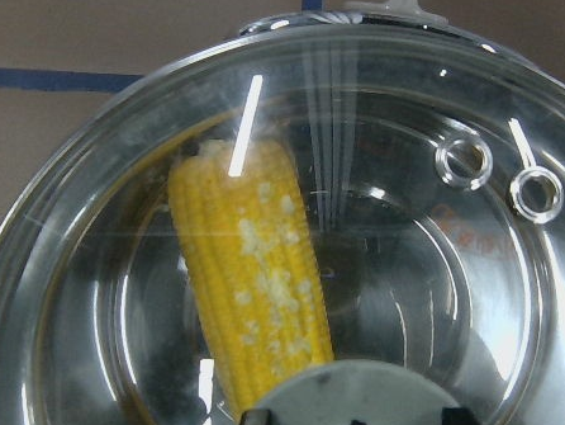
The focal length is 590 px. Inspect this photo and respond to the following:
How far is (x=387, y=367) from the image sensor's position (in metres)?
0.150

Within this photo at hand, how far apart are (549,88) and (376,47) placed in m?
0.053

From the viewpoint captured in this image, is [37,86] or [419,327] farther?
[37,86]

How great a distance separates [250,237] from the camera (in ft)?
0.715

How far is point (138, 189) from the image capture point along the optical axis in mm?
200

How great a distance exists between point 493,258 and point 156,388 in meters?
0.151

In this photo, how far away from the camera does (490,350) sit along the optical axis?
25.6cm

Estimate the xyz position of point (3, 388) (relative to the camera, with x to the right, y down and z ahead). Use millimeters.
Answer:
(-90, 57, 193)

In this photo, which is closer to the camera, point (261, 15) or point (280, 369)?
point (280, 369)

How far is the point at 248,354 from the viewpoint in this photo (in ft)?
0.746

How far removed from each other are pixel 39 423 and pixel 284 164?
123 millimetres

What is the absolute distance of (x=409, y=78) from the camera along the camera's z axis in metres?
0.183

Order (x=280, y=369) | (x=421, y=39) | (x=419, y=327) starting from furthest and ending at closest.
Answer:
(x=419, y=327), (x=280, y=369), (x=421, y=39)

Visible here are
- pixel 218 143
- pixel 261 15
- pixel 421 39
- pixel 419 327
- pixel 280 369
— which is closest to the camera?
pixel 421 39

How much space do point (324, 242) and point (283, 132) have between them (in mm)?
78

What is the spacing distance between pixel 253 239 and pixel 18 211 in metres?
0.079

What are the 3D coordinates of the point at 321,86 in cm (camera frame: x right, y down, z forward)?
(1.2, -4.0, 18.9)

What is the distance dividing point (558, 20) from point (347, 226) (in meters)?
0.155

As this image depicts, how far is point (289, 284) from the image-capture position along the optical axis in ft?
0.737

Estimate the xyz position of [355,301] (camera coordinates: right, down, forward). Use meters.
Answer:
(0.035, 0.042, 0.278)

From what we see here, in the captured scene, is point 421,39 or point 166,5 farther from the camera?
point 166,5

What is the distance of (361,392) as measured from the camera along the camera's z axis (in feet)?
0.476

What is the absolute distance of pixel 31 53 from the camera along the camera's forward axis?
306 mm
